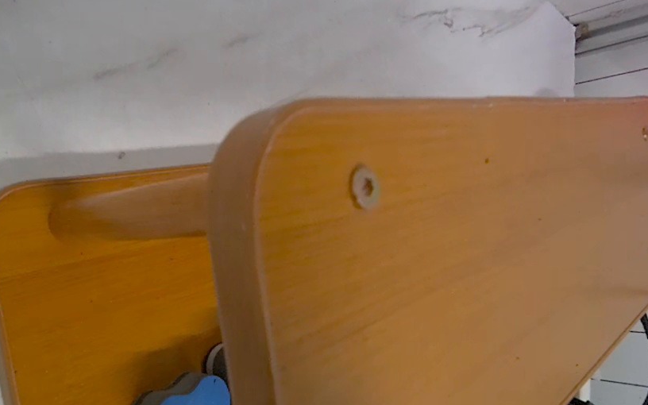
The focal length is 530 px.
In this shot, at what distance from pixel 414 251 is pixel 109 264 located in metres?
0.135

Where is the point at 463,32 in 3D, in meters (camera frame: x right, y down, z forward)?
(0.111, -0.130, 0.486)

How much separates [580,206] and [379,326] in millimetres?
127

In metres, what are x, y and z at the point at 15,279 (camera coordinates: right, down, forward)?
(-0.109, 0.025, 0.173)

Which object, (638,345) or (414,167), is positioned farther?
(638,345)

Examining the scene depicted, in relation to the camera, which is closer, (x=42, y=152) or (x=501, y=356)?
(x=501, y=356)

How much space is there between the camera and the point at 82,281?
7.59 inches

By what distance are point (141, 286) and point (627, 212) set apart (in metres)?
0.211

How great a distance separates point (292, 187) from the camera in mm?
90

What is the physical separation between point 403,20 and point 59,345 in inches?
12.60

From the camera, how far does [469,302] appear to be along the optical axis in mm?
137

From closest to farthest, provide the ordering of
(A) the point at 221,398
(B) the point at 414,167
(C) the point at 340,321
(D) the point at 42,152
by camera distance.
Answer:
1. (C) the point at 340,321
2. (B) the point at 414,167
3. (D) the point at 42,152
4. (A) the point at 221,398

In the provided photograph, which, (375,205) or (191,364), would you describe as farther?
(191,364)

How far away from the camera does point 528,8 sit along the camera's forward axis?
0.601 m

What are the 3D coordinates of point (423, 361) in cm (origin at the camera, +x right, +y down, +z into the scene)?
(2.1, 3.3, 11.9)

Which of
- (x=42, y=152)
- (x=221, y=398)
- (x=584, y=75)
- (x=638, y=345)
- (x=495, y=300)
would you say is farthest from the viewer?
(x=584, y=75)

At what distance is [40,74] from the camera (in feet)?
0.638

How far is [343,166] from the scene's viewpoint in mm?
101

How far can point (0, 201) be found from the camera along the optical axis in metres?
0.171

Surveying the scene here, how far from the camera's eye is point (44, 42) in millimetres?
197

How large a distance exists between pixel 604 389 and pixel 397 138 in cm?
70.6

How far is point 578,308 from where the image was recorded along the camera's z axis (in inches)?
7.90

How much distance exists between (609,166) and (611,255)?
0.110 feet
